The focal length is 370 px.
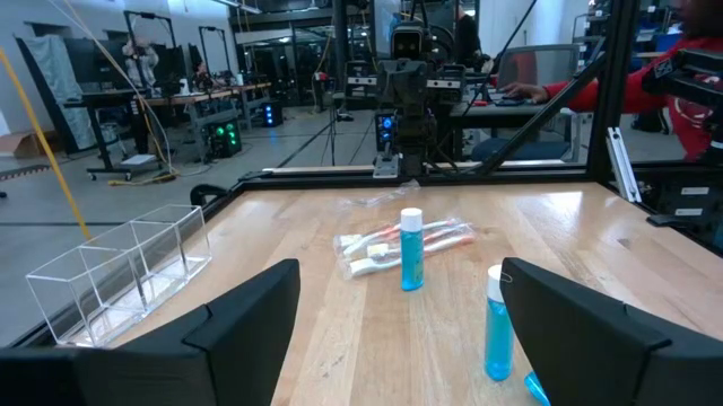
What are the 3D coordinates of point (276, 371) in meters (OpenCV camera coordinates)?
(-0.021, 0.040, 0.088)

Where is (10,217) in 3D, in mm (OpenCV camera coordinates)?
(-3148, 92, 3221)

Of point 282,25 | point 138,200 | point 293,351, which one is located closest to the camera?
point 293,351

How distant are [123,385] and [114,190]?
14.466 feet

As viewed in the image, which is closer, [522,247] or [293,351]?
[293,351]

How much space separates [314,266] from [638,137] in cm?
478.3

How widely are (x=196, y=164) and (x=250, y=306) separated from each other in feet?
14.889

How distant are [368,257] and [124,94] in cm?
408.0

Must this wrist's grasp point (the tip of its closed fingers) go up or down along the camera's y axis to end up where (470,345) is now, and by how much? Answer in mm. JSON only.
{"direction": "down", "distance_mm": 104}

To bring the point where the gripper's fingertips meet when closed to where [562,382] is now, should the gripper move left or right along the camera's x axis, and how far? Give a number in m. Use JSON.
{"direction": "right", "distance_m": 0.033}

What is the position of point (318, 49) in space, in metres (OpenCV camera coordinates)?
(-0.587, -1.989, 4.589)

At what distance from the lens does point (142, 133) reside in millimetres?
4020

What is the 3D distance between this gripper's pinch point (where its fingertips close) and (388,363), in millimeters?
229

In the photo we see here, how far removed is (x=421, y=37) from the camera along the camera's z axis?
21.53 inches

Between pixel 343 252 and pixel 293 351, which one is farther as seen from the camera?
pixel 343 252

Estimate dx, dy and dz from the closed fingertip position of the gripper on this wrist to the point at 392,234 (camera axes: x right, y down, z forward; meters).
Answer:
(0.031, 0.021, 0.434)

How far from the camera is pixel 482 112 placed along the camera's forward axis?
4.174 feet

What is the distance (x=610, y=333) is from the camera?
64 mm

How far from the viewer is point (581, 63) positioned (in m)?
2.104

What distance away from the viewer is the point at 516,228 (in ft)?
1.760

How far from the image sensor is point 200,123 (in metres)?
4.011

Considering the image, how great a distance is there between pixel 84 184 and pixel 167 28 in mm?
1943

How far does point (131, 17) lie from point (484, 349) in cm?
500.7

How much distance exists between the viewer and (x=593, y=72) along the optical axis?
26.15 inches

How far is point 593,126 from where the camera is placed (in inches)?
27.50

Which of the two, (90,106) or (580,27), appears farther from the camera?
(580,27)

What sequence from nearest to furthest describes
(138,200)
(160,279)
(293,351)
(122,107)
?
(293,351) → (160,279) → (138,200) → (122,107)
